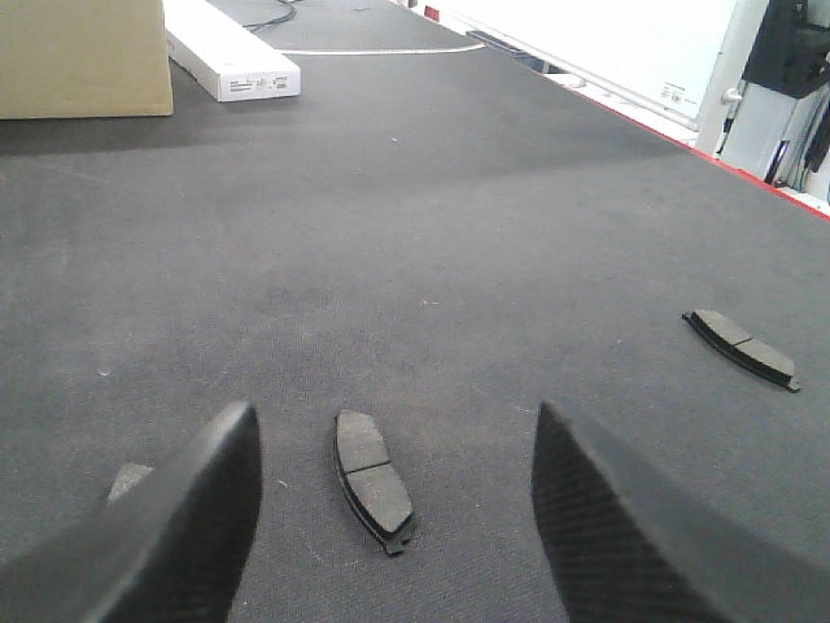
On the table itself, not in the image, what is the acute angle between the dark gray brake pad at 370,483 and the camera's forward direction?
About 28°

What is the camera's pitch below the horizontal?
About 35°

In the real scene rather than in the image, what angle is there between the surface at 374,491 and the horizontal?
About 2°

